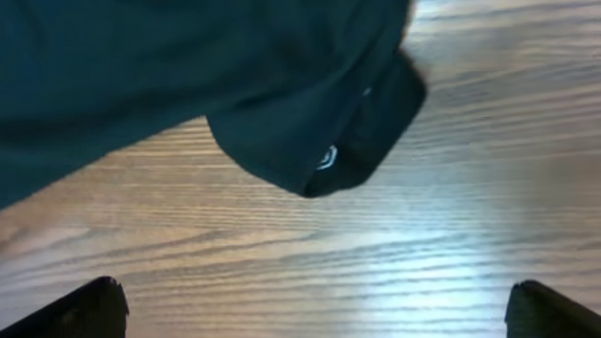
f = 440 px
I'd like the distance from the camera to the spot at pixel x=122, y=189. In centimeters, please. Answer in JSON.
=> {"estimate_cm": 31.6}
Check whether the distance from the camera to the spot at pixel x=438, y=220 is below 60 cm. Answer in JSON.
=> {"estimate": true}
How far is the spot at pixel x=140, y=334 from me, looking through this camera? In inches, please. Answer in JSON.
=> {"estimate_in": 14.4}
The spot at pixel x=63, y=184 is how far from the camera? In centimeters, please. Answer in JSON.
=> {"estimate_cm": 33.2}
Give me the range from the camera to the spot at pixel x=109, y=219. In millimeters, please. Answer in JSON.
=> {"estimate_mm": 330}
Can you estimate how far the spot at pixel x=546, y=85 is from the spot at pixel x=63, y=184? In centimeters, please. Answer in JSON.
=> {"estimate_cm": 32.7}
